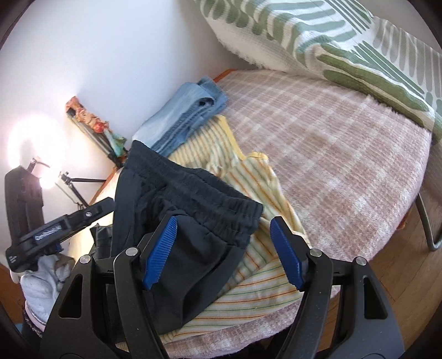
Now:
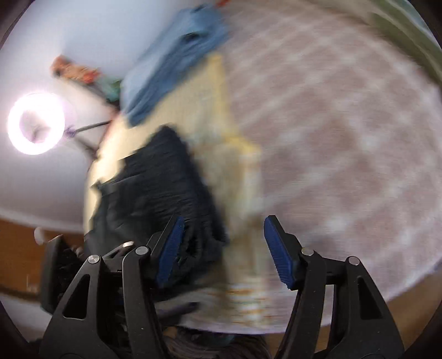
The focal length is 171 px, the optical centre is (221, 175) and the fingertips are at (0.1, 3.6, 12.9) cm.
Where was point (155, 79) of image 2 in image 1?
[174, 132]
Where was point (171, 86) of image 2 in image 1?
[187, 139]
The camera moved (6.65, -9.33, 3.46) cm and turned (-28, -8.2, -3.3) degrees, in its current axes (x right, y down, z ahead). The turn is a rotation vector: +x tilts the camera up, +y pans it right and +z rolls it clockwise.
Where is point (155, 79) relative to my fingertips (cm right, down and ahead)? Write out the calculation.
Match in image 1: (174, 132)
Lens distortion: too large to triangulate
Depth by eye ≈ 24.8 cm
Right of the camera ≈ -11.4 cm
Down from the camera ≈ -16.8 cm
From the fingertips = (right, down, depth) - fingertips = (-11.4, -16.8, 24.8) - (0.1, 3.6, 12.9) = (-11.5, -20.4, 11.9) cm
Between the fingers? no
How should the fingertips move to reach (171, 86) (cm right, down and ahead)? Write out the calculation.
Match in image 1: (187, 139)
Lens distortion: too large to triangulate
Depth by eye ≈ 25.7 cm
Right of the camera ≈ -8.5 cm
Down from the camera ≈ -15.3 cm
From the fingertips = (right, down, depth) - fingertips = (-8.5, -15.3, 25.7) - (0.1, 3.6, 12.9) = (-8.6, -18.9, 12.8) cm
Between the fingers? no
